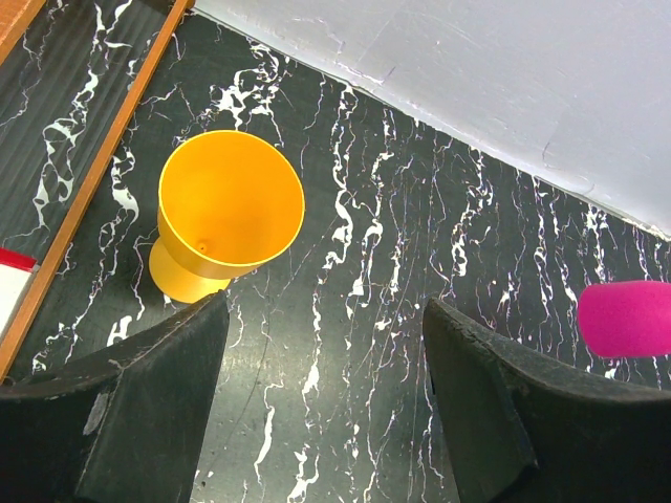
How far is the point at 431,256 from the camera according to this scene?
506 mm

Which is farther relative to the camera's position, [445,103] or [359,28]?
[445,103]

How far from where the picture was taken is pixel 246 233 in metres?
0.31

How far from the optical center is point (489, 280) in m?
0.54

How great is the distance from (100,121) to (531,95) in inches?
19.61

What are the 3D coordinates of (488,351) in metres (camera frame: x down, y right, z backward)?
(0.022, 0.036, -0.092)

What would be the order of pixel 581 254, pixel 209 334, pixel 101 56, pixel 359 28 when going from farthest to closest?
pixel 581 254 > pixel 359 28 > pixel 101 56 > pixel 209 334

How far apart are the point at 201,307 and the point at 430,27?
0.45 meters

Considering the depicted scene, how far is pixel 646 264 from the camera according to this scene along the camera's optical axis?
2.370 feet

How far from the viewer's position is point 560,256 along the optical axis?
0.62 metres

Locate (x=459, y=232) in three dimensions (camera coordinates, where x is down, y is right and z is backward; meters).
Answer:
(-0.029, 0.172, -0.538)

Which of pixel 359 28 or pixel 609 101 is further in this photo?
pixel 609 101

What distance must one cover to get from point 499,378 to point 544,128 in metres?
0.59

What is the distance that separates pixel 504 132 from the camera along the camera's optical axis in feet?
1.92

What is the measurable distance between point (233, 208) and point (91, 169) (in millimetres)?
130

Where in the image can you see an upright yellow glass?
(229, 210)

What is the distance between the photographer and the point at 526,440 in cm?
7.0

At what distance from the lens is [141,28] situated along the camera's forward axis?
1.337 ft
